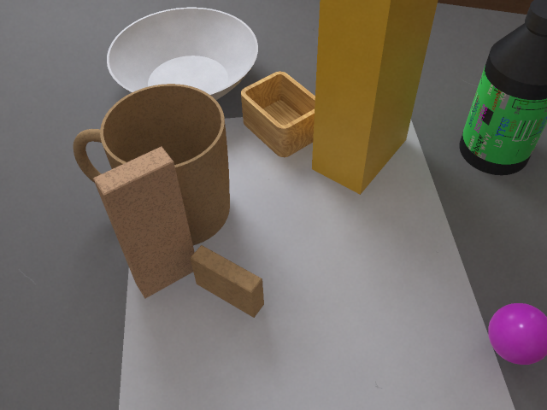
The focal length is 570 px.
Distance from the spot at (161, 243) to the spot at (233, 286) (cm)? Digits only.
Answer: 6.2
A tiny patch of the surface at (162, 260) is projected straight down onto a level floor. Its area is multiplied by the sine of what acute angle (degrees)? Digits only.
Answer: 0
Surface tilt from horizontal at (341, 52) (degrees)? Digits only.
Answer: 90
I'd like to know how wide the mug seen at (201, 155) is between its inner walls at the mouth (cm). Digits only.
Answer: 8.8
